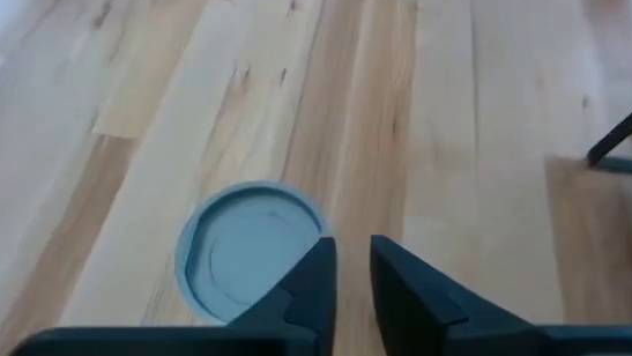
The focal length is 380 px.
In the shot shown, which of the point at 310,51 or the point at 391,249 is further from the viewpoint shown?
the point at 310,51

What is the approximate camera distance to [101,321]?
0.192m

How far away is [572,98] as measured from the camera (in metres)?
0.263

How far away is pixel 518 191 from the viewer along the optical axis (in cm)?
22.8

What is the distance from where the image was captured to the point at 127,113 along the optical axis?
0.850 ft

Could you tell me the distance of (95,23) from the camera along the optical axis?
0.304m

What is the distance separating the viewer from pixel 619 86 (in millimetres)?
268

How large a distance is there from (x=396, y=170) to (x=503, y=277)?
0.085 m

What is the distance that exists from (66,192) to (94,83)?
0.293ft

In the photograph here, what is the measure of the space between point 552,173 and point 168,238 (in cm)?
23.8

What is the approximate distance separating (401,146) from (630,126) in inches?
4.92

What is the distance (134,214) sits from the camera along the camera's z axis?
8.74 inches

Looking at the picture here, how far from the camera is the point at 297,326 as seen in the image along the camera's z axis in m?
0.057

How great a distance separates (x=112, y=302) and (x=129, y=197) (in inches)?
2.48

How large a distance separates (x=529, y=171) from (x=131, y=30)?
1.020 feet

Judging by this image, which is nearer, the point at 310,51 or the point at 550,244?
the point at 550,244

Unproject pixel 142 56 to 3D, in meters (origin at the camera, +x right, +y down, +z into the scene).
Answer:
(-0.132, -0.092, 0.286)

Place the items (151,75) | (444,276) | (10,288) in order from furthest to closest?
(151,75) > (10,288) > (444,276)

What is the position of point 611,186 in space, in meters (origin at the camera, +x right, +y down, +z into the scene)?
(0.183, 0.005, 0.229)

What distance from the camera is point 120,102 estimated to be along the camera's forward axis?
264mm

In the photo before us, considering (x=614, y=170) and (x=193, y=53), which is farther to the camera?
(x=193, y=53)

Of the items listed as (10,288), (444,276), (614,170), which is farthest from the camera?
(614,170)

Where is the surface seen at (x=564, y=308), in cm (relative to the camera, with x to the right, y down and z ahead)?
(13.1, 6.9, 19.3)
